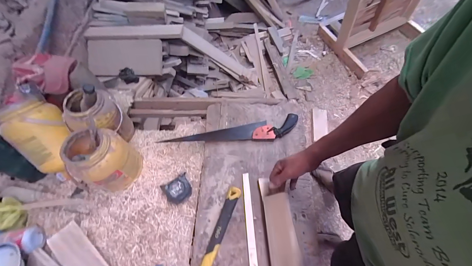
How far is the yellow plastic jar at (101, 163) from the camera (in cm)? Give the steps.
Opposite edges: (61, 158), (143, 158)
Real size ≈ 25.8 cm
Size in pixels = 143 - 61 = 82 px
Focal length ≈ 210 px
Depth = focal length * real size / size in pixels = 210 * 25.8 / 82 = 66.1 cm
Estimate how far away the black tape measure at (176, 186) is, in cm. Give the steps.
Opposite edges: (166, 197), (190, 183)
Real size ≈ 9.0 cm
Size in pixels = sqrt((190 - 166)^2 + (197 - 183)^2) = 28 px
Depth = focal length * real size / size in pixels = 210 * 9.0 / 28 = 67.5 cm
